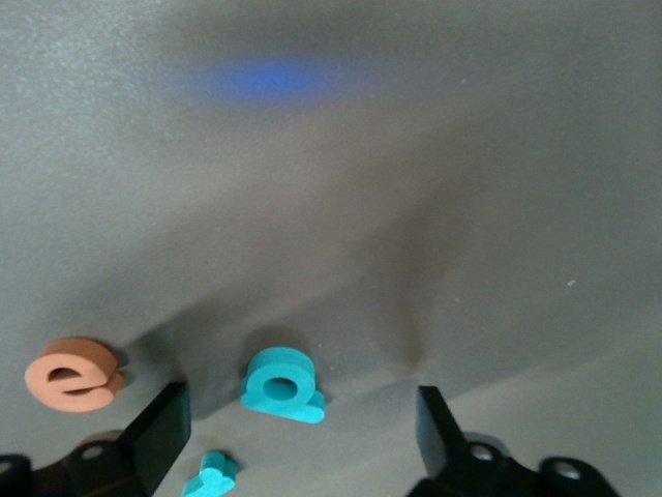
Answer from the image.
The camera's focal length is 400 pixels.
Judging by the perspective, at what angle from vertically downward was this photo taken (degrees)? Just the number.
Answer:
27
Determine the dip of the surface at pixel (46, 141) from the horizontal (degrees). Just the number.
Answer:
0
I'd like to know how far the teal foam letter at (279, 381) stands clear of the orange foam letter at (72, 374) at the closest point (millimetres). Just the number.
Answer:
40
